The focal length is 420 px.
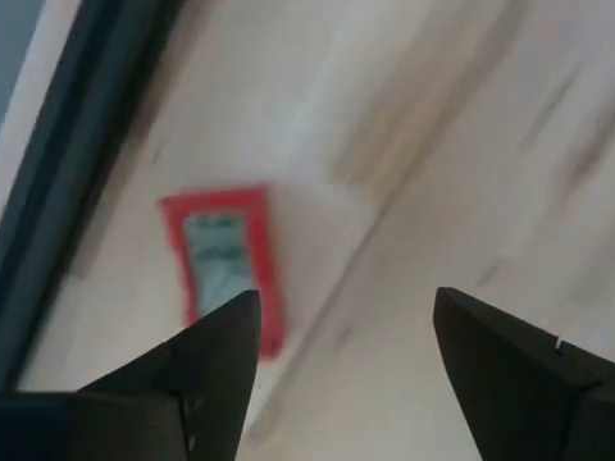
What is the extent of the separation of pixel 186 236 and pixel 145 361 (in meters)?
0.087

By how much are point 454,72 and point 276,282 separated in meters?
0.095

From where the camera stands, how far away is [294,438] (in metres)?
0.168

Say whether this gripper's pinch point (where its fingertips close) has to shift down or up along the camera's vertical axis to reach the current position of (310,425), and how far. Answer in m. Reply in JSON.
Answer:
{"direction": "down", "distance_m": 0.059}

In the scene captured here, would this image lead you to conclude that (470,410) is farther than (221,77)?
No

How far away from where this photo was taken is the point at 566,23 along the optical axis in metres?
0.131

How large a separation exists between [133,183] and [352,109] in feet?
0.279

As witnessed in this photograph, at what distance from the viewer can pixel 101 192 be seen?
0.157m

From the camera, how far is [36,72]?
5.58 inches

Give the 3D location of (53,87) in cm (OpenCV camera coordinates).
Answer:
(-8.3, -4.7, 13.7)

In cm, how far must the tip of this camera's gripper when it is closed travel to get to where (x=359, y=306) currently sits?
4.8

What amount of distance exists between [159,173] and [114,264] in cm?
4.1

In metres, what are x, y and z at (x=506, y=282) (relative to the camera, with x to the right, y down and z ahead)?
(0.072, 0.019, 0.148)

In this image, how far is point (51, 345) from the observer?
172 mm

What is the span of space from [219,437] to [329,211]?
0.300 ft

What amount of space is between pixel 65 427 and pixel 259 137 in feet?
0.406

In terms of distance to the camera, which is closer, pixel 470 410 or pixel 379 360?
pixel 470 410

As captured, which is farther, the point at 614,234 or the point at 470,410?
the point at 614,234

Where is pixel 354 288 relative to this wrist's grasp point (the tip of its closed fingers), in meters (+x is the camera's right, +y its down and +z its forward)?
(0.005, 0.002, 0.045)

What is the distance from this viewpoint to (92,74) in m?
0.136

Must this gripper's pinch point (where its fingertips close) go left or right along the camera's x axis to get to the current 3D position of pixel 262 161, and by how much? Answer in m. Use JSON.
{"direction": "left", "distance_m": 0.028}

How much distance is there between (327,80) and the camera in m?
0.142

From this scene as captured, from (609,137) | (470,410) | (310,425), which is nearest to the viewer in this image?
(470,410)

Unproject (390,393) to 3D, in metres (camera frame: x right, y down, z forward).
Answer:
(0.032, 0.064, 0.161)

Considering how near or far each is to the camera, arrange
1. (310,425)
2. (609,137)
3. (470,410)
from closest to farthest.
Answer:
1. (470,410)
2. (609,137)
3. (310,425)

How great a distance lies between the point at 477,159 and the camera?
142mm

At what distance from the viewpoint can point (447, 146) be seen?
5.59 inches
